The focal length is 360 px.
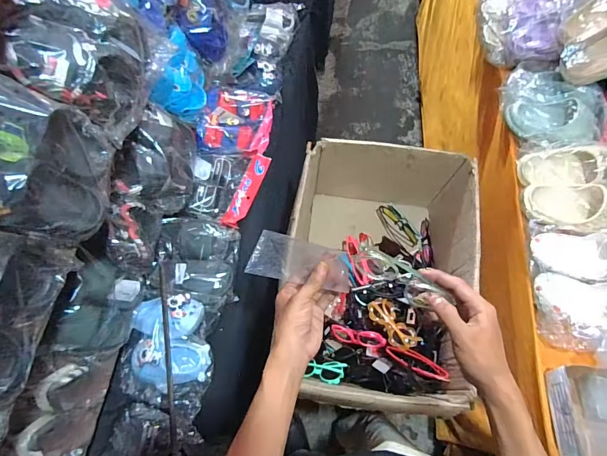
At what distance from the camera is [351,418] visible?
106.9 cm

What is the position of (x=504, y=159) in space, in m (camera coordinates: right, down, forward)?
(0.486, -0.166, 0.885)

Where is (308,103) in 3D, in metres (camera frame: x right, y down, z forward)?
(0.019, -0.434, 1.279)

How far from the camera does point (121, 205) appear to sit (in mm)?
647

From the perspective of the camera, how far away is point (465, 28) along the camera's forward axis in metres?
1.25

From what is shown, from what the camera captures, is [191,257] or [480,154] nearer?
[191,257]

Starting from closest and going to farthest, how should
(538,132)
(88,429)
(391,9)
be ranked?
(88,429)
(538,132)
(391,9)

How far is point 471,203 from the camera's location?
0.78m

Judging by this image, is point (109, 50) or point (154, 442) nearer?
point (109, 50)

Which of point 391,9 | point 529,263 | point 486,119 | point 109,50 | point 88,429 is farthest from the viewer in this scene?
point 391,9

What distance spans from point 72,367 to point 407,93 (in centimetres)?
174.9

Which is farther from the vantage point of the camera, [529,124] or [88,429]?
[529,124]

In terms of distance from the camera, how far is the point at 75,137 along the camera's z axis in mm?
445

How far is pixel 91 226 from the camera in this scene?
18.50 inches

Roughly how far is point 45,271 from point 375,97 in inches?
65.34

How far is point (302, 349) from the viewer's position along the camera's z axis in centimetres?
44.0

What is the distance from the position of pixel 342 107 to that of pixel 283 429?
1.61 m

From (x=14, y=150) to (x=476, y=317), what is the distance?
542 millimetres

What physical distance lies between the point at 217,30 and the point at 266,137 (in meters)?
0.26

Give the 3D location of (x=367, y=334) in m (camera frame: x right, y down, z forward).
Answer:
(0.140, 0.234, 0.803)

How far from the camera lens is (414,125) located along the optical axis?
1.74m

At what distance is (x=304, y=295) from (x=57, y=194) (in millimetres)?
318

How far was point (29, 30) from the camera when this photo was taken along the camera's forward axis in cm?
43.1
